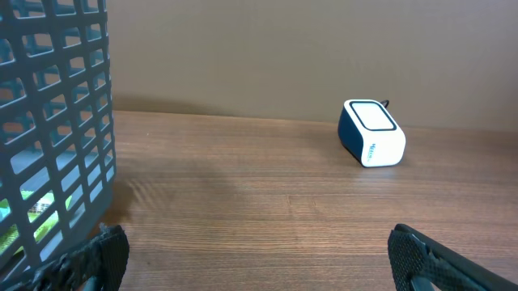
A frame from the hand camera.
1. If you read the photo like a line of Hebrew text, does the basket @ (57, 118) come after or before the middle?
After
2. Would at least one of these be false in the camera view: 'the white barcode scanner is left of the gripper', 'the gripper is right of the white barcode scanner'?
Yes
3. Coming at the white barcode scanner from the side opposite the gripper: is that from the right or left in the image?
Right
